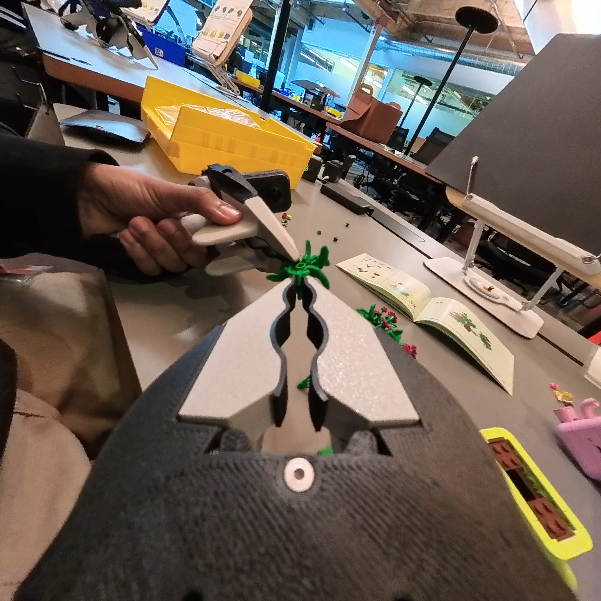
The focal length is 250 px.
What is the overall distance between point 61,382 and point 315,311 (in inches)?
9.14

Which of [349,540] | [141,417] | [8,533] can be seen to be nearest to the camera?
[349,540]

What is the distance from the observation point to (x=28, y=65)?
51.1 centimetres

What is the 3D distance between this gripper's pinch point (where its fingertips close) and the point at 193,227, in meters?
0.114

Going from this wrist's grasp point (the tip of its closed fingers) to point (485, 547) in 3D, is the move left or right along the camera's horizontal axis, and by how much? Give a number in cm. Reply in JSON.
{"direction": "right", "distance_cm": 3.0}

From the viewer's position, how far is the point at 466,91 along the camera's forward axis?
4.919 metres

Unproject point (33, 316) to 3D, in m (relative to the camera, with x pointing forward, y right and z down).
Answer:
(0.213, -0.226, 0.014)

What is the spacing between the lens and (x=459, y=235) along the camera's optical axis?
12.055 ft

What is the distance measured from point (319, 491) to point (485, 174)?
23.02 inches

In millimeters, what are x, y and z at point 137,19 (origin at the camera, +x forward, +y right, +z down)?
(1652, -1065, -1838)

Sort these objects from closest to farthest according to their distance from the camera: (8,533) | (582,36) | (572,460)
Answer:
(8,533) → (572,460) → (582,36)

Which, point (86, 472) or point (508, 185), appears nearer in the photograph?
point (86, 472)

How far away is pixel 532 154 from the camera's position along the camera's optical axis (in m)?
0.414

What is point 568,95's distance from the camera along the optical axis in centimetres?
40.3

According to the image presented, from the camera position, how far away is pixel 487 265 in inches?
80.98

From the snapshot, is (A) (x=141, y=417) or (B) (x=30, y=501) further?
(B) (x=30, y=501)

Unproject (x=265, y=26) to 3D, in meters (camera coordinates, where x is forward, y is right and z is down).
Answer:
(4.799, -0.664, -5.216)

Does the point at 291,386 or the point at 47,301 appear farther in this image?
the point at 47,301

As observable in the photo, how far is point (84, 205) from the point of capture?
18.5 cm

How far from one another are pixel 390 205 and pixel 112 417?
2.082 m

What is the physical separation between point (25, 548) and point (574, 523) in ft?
0.963

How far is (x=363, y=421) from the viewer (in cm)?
6.4

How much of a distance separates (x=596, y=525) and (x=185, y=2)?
6.614 meters

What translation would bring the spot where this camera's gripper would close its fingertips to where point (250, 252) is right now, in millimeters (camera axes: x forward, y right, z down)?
(51, -41, -24)

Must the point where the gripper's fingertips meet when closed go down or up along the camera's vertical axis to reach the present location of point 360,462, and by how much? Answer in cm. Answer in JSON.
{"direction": "down", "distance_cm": 4.8}

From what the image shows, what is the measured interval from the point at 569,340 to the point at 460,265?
239 mm

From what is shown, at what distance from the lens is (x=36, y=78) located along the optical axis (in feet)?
1.715
